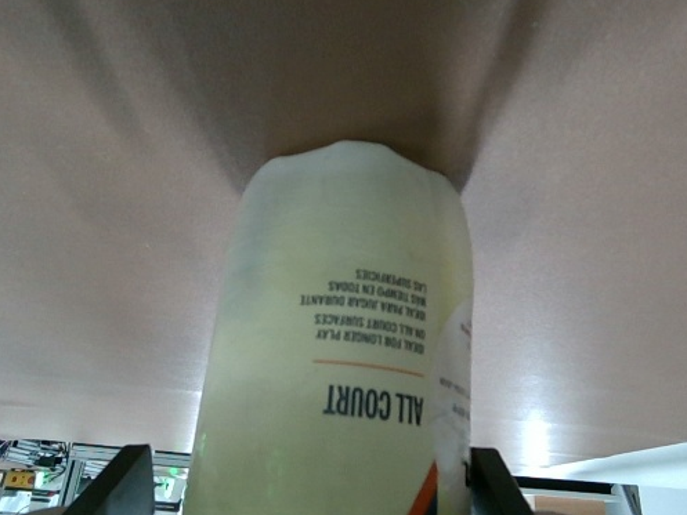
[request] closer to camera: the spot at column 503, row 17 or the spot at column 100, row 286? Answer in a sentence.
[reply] It's the spot at column 503, row 17.
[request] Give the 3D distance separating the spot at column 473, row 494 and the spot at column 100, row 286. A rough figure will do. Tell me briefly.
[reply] Estimated: 8 in.
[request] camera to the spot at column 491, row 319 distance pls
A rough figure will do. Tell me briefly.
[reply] About 11 in from the camera.
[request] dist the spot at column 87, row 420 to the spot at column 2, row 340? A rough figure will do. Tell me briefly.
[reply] Straight line: 17 in.
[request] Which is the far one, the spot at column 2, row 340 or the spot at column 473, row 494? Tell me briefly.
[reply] The spot at column 2, row 340, I'd say.
